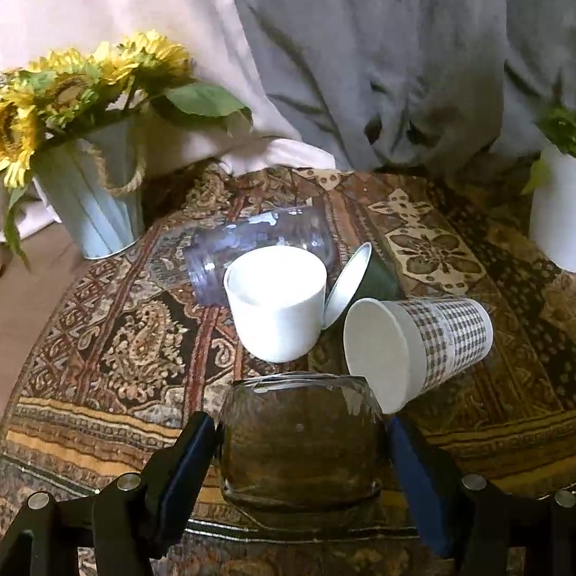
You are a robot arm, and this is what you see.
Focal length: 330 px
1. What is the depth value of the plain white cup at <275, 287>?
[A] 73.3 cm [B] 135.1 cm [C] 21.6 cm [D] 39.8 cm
C
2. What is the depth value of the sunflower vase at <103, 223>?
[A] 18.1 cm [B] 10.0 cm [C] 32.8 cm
C
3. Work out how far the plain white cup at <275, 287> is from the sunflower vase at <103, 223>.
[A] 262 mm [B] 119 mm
A
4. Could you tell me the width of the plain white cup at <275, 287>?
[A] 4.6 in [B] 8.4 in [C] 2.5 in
C
